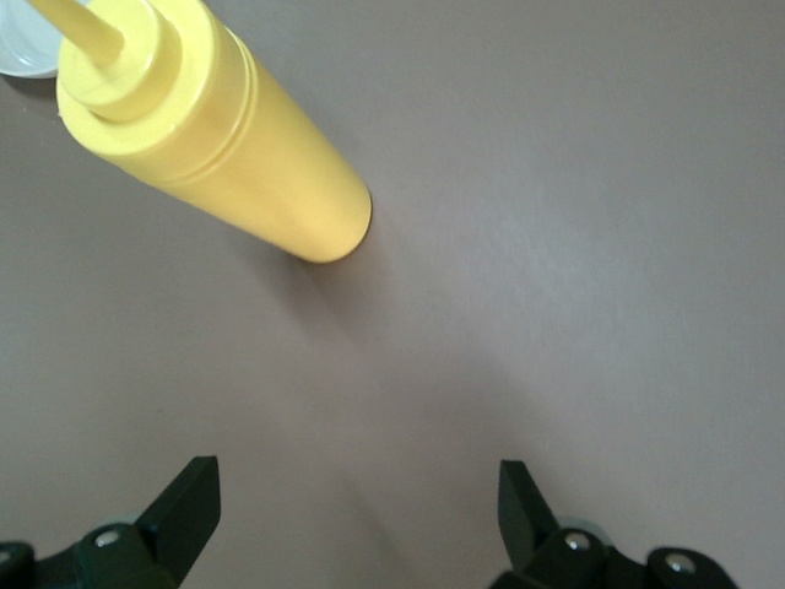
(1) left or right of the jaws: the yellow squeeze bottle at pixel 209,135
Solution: Left
